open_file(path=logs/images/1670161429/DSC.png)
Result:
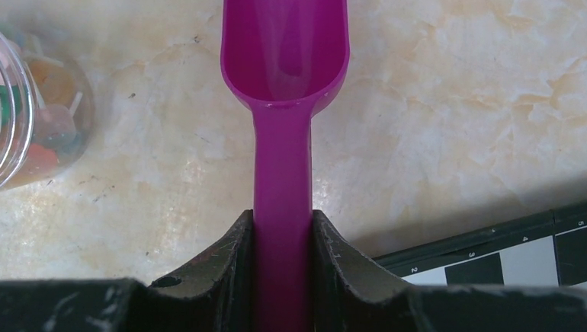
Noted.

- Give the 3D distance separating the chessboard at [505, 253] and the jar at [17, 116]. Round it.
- roughly 0.26 m
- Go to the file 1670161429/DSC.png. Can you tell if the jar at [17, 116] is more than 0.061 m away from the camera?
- yes
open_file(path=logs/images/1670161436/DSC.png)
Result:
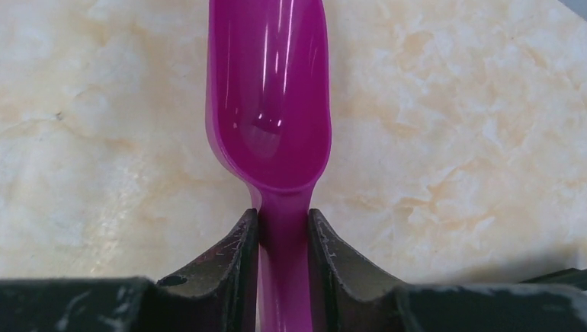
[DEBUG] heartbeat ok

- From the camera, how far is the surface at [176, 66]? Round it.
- roughly 0.18 m
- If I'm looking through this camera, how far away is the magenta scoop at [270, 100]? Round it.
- roughly 0.17 m
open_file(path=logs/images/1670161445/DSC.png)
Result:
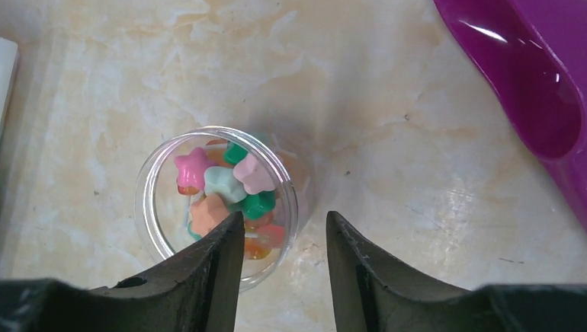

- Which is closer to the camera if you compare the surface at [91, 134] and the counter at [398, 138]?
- the counter at [398, 138]
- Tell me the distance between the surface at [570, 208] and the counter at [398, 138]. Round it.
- roughly 0.10 m
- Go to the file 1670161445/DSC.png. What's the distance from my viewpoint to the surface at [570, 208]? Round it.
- roughly 0.17 m
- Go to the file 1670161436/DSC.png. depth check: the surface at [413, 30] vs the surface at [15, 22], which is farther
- the surface at [413, 30]
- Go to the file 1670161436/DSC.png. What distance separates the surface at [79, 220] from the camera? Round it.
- roughly 0.17 m
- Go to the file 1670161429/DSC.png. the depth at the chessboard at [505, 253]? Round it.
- roughly 0.19 m
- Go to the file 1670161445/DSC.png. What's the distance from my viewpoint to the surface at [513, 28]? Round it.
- roughly 0.17 m
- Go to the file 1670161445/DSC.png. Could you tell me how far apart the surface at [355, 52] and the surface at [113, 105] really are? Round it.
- roughly 0.17 m
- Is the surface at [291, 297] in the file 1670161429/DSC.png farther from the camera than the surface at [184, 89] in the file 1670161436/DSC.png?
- no
